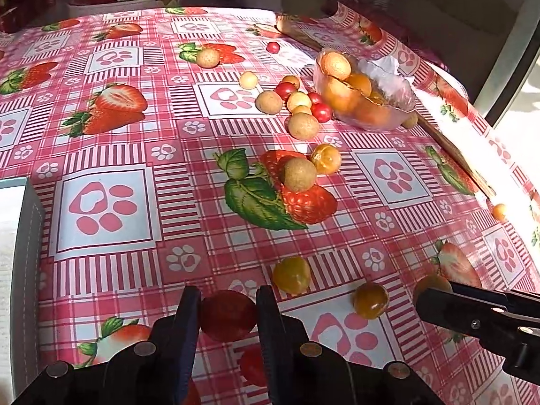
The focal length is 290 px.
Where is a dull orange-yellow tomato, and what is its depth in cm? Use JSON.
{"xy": [370, 298], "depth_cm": 15.1}
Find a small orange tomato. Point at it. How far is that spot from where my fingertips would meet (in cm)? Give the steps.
Where the fingertips would meet: at (227, 295), depth ≈ 13.1 cm
Small orange tomato: at (325, 156), depth ≈ 21.2 cm
Forward = object depth - fingertip depth = 21.2 - 13.1 = 8.1 cm
Right of the fingertips ≈ 7.6 cm
Down from the fingertips ≈ -8.4 cm
Distance = √(forward² + right² + down²) = √(8.1² + 7.6² + (-8.4)²) = 13.9 cm
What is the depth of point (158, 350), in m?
0.077
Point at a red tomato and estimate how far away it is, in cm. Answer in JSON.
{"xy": [226, 313], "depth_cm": 11.1}
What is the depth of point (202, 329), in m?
0.113
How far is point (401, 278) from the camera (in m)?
0.179
